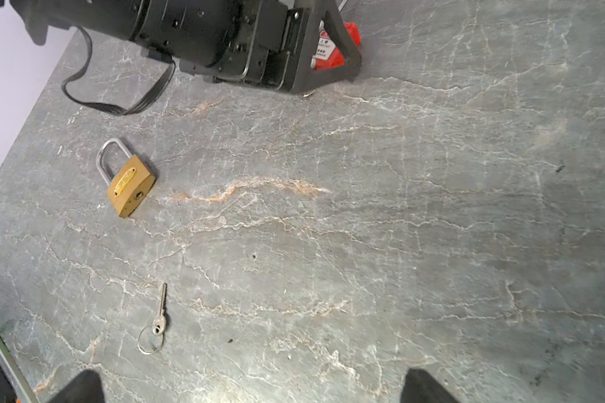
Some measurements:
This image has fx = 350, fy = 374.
(1) Suppose two grippers wait at opposite side edges of the image. Which one, right or left, has the shorter reach to the brass padlock?
Solution: left
(2) If this photo were flipped vertically, would the small key @ (160, 317) appear on the right or left side of the gripper?
Solution: left
(3) Which direction, right or left, do you sweep the small key @ (160, 317) to get it farther from the gripper, as the camera sees it?
Solution: left
(4) For the brass padlock to be deleted by the crop, which half of the frame should be trimmed off, left or right?
Solution: left
